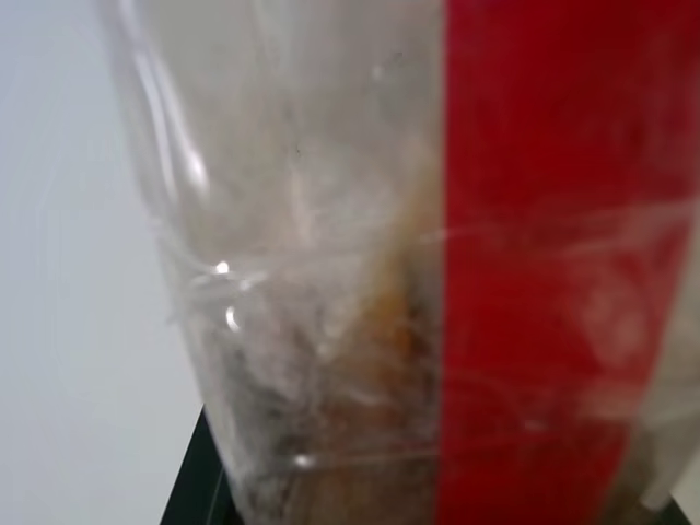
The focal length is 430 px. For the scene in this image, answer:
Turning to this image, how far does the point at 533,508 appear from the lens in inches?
2.37

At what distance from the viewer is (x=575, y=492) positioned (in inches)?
2.40

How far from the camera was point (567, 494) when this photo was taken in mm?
61

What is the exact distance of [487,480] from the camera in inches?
2.47

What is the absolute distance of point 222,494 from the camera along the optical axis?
0.060 meters

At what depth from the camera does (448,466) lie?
64 millimetres
